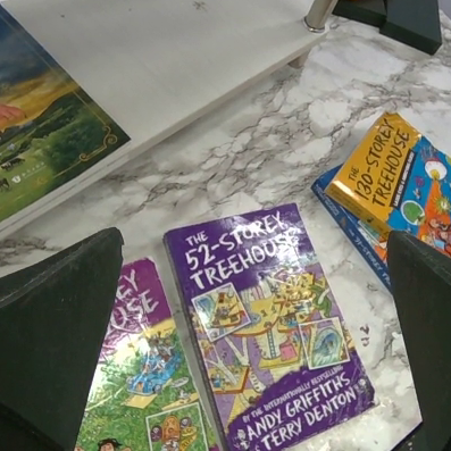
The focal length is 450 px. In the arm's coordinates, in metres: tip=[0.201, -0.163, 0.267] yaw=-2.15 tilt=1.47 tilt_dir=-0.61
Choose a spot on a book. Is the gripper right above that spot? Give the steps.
Book: pixel (284, 374)
Spot straight below the gripper: (169, 372)
Error right in the image ≈ 0.093 m
Error up in the image ≈ 0.006 m
Image right, in the arm's axes = (cos(yaw), sin(yaw)) = (cos(-2.15), sin(-2.15)) = (-0.547, -0.837)
Image up, in the arm's axes = (-sin(yaw), cos(yaw)) = (0.837, -0.547)
Move = error right × image right + error up × image up = 0.093 × (-0.547, -0.837) + 0.006 × (0.837, -0.547) = (-0.046, -0.081) m
Target = tip + move = (0.201, -0.163) + (-0.046, -0.081) = (0.155, -0.244) m
Distance to move = √((-0.046)² + (-0.081)²) = 0.093 m
Lined up (within 0.02 m)? 0.093 ≥ 0.02, so no
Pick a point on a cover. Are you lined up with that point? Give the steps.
Cover: pixel (3, 127)
Spot straight below the gripper: (169, 372)
Error right in the image ≈ -0.148 m
Error up in the image ≈ 0.148 m
Image right, in the arm's axes = (cos(yaw), sin(yaw)) = (cos(-2.15), sin(-2.15)) = (-0.547, -0.837)
Image up, in the arm's axes = (-sin(yaw), cos(yaw)) = (0.837, -0.547)
Move = error right × image right + error up × image up = -0.148 × (-0.547, -0.837) + 0.148 × (0.837, -0.547) = (0.205, 0.043) m
Target = tip + move = (0.201, -0.163) + (0.205, 0.043) = (0.406, -0.120) m
Distance to move = √(0.205² + 0.043²) = 0.209 m
Lined up (within 0.02 m)? 0.209 ≥ 0.02, so no
